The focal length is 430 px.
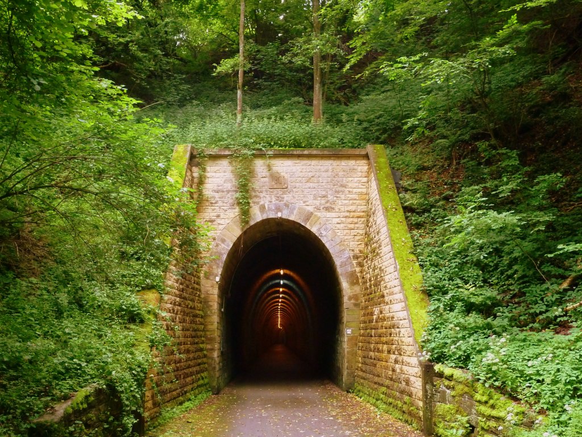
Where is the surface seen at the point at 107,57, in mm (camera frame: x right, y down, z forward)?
(-7742, -6782, 18266)

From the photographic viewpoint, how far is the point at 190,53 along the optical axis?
2303cm

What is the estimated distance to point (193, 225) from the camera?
228 inches

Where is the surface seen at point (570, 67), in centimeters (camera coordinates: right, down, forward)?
(664, -358, 1027)

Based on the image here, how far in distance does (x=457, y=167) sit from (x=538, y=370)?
22.9ft

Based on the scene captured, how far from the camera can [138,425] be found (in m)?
6.27

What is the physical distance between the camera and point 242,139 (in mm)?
11578

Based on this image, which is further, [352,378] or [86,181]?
[352,378]

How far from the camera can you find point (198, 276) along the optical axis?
10.9m

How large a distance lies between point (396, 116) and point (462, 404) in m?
10.7

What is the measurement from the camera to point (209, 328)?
10914 mm

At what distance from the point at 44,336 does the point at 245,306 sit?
532 inches

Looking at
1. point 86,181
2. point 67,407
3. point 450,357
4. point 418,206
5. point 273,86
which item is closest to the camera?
point 67,407

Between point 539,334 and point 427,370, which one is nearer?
point 539,334

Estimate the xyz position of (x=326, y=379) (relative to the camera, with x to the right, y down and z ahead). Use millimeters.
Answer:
(1176, 5336, 14320)

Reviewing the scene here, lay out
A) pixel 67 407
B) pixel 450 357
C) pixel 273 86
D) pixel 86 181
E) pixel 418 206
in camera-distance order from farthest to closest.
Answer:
pixel 273 86
pixel 418 206
pixel 450 357
pixel 86 181
pixel 67 407

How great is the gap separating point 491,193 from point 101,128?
675 centimetres

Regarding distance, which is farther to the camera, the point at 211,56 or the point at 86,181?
the point at 211,56

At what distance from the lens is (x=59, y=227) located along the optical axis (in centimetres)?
586

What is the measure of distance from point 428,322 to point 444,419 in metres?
1.55

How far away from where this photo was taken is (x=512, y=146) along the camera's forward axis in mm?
9789

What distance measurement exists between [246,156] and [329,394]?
647 centimetres

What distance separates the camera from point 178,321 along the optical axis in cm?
905
